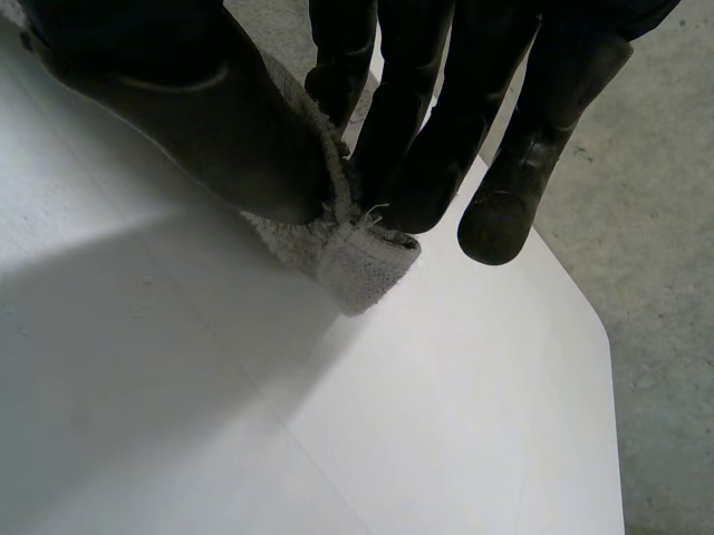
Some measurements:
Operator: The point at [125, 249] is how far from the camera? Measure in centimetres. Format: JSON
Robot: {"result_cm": 16.0}
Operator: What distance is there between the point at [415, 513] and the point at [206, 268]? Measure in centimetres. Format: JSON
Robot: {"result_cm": 14.2}
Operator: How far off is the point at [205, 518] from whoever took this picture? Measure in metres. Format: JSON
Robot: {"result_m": 0.135}
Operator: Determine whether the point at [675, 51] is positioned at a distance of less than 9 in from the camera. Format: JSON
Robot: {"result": false}
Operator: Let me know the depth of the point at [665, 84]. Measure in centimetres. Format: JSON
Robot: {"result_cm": 51.3}
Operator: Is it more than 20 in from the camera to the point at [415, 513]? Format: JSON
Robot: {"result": false}
